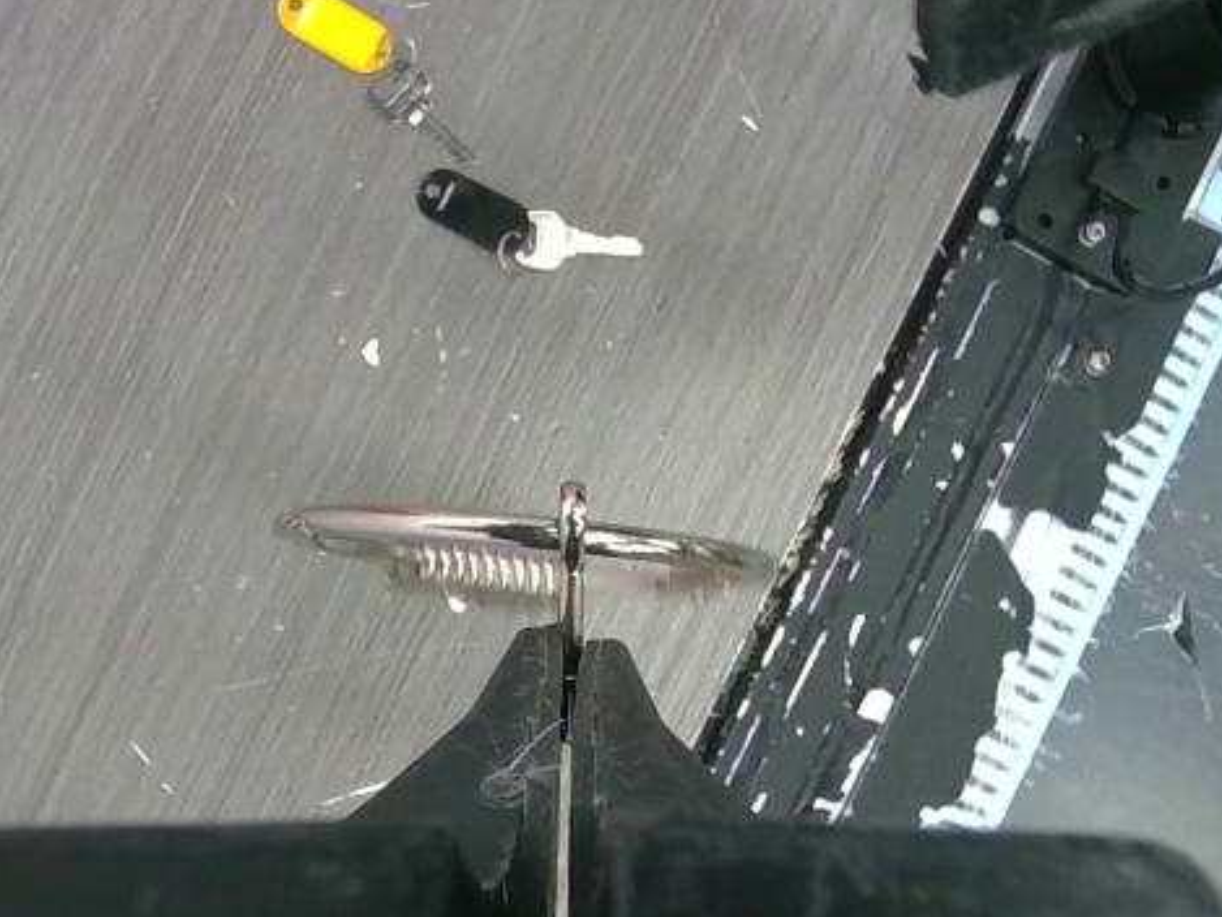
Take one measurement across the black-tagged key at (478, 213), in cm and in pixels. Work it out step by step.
True size: about 4.9 cm
Edge pixels: (425, 180), (527, 244)
Size in pixels = sqrt((527 - 425)^2 + (244 - 180)^2) = 120 px
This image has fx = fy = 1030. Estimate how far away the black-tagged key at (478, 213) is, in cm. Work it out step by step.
Depth = focal length * true size / size in pixels = 1030 * 4.9 / 120 = 42.1 cm
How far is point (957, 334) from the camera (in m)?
0.437
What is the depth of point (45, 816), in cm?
40.1
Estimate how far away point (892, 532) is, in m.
0.435
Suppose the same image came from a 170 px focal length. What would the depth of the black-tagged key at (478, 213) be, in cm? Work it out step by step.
Depth = focal length * true size / size in pixels = 170 * 4.9 / 120 = 6.9 cm
